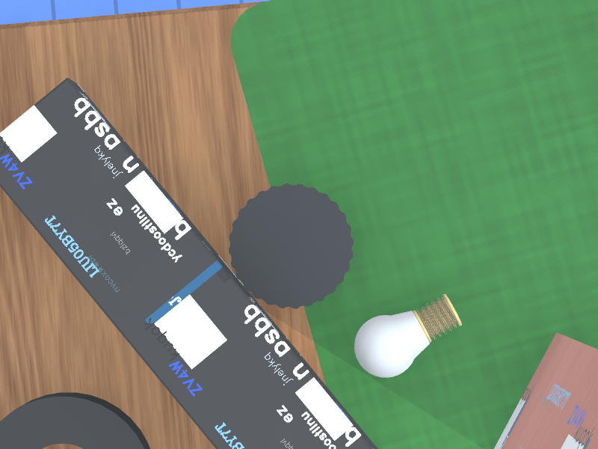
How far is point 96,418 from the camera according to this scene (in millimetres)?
755

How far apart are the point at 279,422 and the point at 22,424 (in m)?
0.10

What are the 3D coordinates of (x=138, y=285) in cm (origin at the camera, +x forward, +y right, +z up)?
(73.5, -5.8, -2.2)

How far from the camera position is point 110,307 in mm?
735

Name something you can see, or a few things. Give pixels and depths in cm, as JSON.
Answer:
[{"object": "bulb", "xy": [401, 337], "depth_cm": 75.3}]

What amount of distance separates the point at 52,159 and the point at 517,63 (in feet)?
0.59

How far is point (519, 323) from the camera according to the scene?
2.539ft

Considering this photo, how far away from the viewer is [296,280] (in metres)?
0.76

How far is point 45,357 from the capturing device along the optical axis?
774 millimetres

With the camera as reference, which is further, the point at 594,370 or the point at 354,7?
the point at 354,7

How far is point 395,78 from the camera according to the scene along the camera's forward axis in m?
0.77

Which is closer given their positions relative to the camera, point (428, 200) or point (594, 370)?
point (594, 370)

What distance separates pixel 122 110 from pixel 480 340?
0.527 feet

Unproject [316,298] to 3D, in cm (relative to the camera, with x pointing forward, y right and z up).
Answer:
(75.5, 0.6, -2.7)

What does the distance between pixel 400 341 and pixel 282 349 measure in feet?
0.15

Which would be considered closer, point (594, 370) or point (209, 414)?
point (594, 370)

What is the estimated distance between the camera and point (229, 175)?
0.77m

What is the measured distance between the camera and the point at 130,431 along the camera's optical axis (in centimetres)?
75.5
